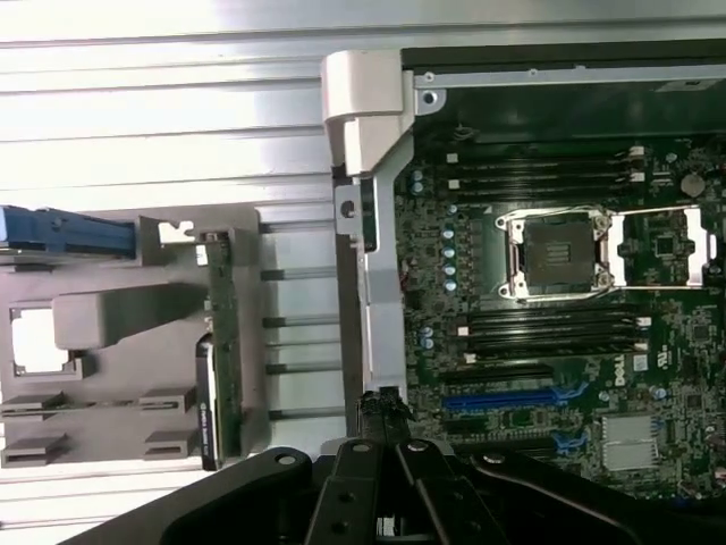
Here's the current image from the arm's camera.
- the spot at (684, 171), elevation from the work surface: 1.5 centimetres
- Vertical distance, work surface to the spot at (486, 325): 1.8 centimetres
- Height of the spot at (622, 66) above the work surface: 16.4 centimetres
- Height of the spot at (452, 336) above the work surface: 1.8 centimetres
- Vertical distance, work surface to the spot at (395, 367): 16.7 centimetres
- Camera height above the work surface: 37.6 centimetres
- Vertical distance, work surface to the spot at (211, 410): 8.0 centimetres
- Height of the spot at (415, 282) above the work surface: 1.8 centimetres
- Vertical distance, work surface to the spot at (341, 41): 0.0 centimetres
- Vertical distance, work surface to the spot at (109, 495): 0.0 centimetres
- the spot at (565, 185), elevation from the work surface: 1.7 centimetres
